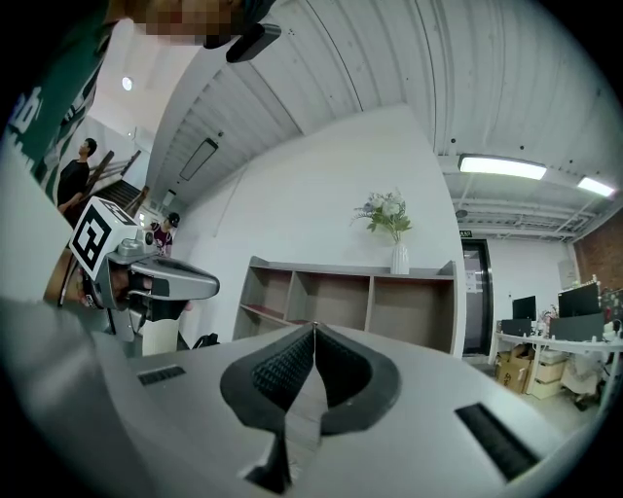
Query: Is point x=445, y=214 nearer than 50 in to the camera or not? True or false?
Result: True.
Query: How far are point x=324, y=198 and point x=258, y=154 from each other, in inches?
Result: Roughly 60.2 in.
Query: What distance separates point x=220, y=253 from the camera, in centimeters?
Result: Roughly 134.8 cm.
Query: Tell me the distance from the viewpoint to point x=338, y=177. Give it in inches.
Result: Roughly 38.5 in.
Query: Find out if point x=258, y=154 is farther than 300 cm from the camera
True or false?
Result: False.
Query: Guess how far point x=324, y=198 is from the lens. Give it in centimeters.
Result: Roughly 96.9 cm.
